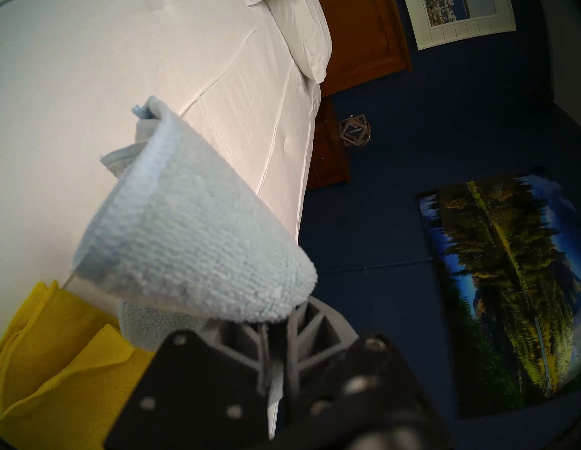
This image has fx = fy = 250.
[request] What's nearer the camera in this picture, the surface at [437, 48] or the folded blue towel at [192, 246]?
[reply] the folded blue towel at [192, 246]
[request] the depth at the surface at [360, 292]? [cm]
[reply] 129.4 centimeters
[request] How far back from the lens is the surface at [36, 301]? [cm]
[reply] 13.3 centimeters
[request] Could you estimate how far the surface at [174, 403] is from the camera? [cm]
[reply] 5.3 centimeters
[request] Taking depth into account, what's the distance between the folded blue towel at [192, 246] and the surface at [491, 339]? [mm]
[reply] 1206 millimeters
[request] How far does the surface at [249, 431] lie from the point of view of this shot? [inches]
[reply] 1.9 inches
